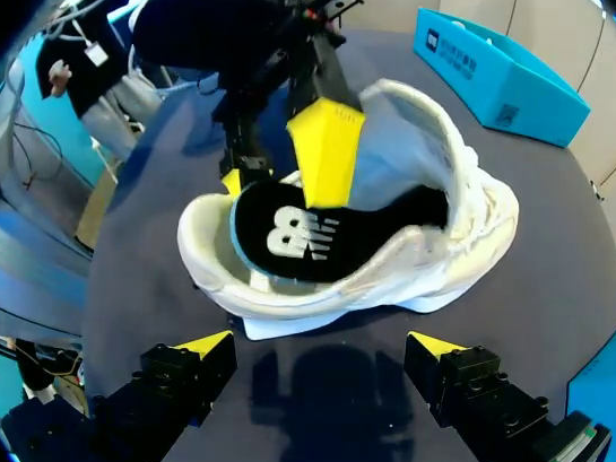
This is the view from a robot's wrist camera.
Please report the distance between the lens and the shoe at pixel (452, 237). [millimeters] A rough figure will do. Number only.
105

Can you tell how far point (503, 320) is from the camera? [millimeters] A rough figure will do. Number only.
165

Checking: how far is point (248, 423) from my camera right now? [millimeters] A rough figure will do. Number only.
153

Which one is less deep in the scene, point (402, 287) or point (193, 295)?
point (402, 287)

